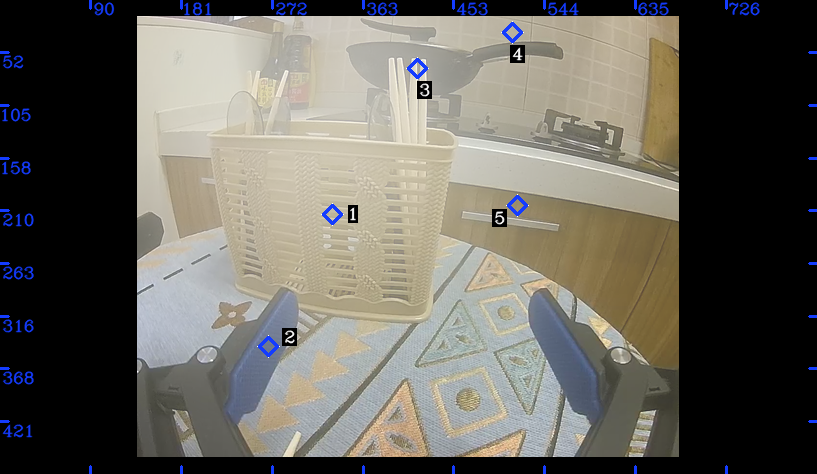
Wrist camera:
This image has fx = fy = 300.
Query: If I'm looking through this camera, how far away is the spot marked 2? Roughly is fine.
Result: 8 centimetres
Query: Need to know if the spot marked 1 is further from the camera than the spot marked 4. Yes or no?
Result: no
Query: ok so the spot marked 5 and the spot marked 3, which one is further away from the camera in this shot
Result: the spot marked 5
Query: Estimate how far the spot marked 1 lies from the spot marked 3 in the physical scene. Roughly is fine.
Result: 13 centimetres
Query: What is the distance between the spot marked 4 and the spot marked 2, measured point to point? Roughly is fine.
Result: 102 centimetres
